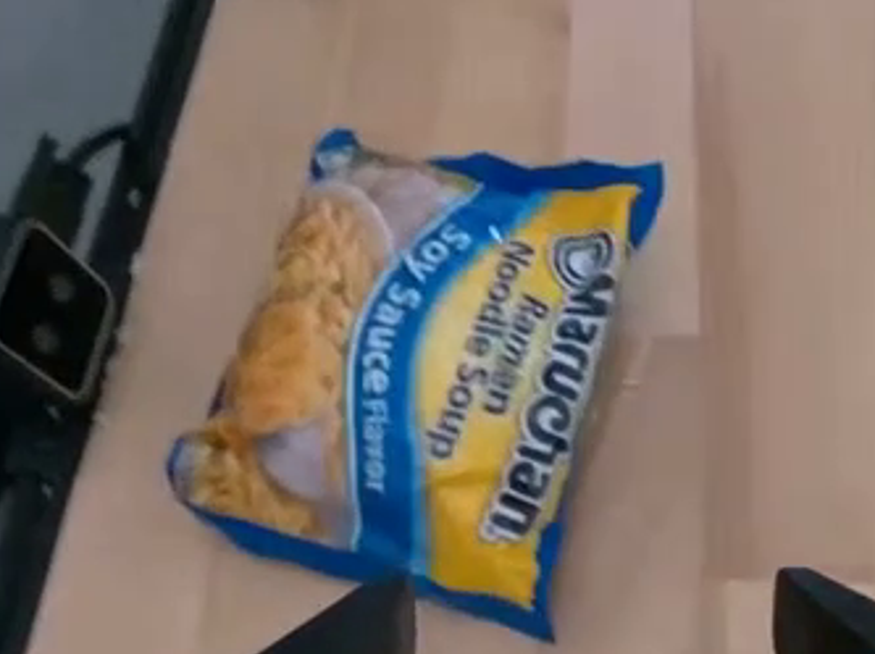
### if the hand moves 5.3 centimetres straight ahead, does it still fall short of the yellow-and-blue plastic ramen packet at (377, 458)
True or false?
true

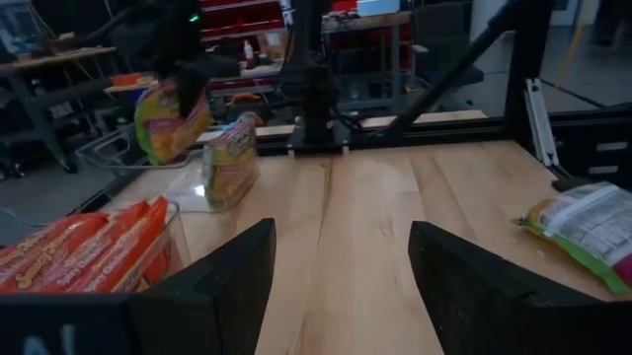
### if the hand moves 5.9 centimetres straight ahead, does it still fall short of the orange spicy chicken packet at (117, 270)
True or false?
true

